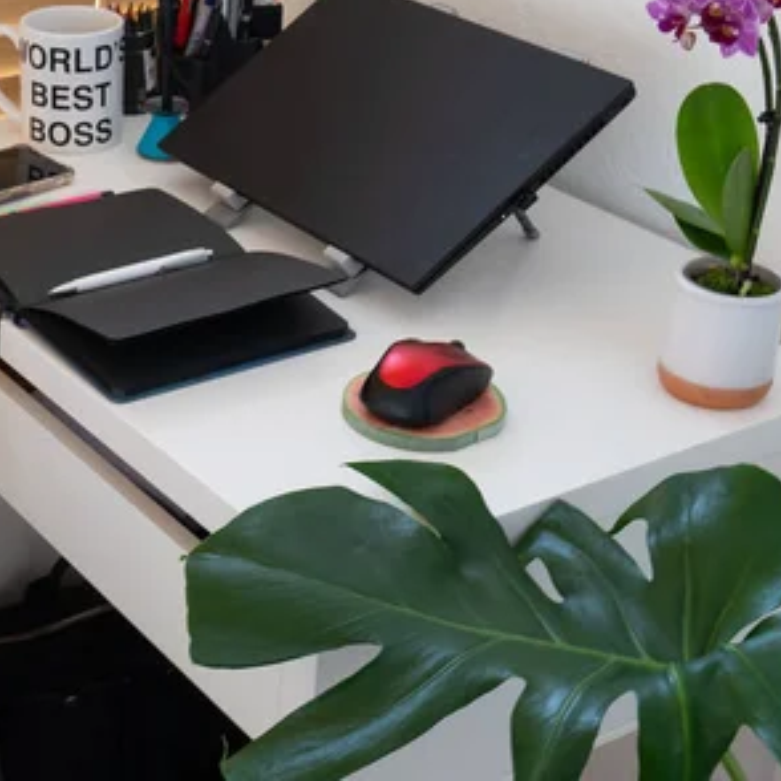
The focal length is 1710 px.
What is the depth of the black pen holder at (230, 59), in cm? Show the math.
Edges: (176, 99), (281, 5)
Real span across the view ~ 11.4 cm
Span in pixels = sqrt((281 - 176)**2 + (99 - 5)**2) = 141 px
Distance = focal length * real span / span in pixels = 1710 * 11.4 / 141 = 138.3 cm
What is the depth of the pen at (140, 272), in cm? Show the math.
Edges: (48, 293), (213, 251)
Real span across the view ~ 11.2 cm
Span in pixels = sqrt((213 - 48)**2 + (293 - 251)**2) = 170 px
Distance = focal length * real span / span in pixels = 1710 * 11.2 / 170 = 112.7 cm
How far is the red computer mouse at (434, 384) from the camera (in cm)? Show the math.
Edges: (361, 384), (490, 384)
Real span across the view ~ 7.4 cm
Span in pixels = 490 - 361 = 129 px
Distance = focal length * real span / span in pixels = 1710 * 7.4 / 129 = 98.1 cm
